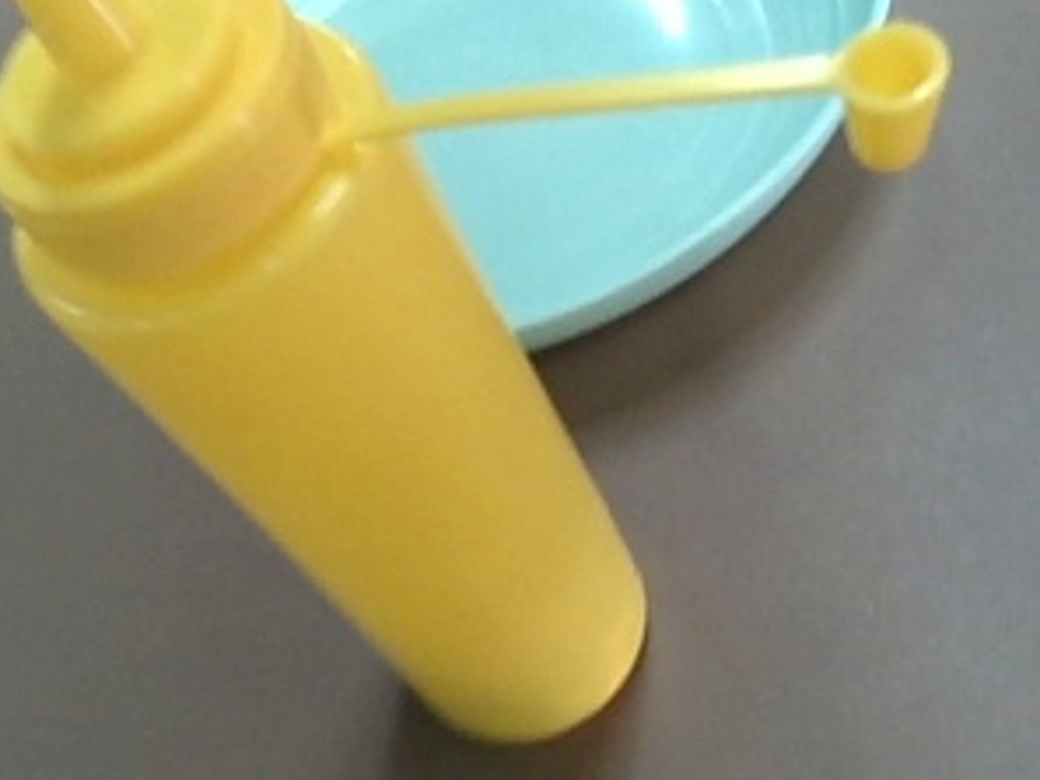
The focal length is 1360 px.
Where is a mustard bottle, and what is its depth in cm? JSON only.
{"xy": [264, 271], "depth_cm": 14.5}
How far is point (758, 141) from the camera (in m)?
0.294
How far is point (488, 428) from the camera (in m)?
0.185
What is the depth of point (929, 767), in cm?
22.4
